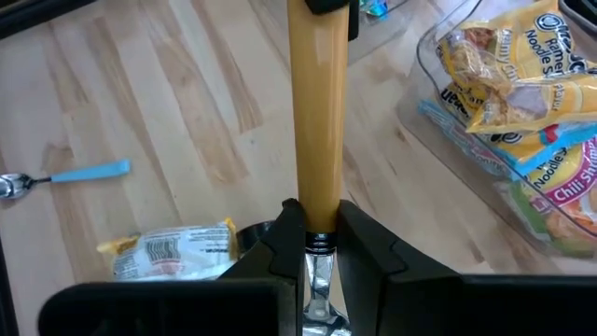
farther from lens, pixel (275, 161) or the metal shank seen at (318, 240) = pixel (275, 161)
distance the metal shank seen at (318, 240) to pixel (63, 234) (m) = 0.35
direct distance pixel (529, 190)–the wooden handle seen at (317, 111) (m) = 0.27
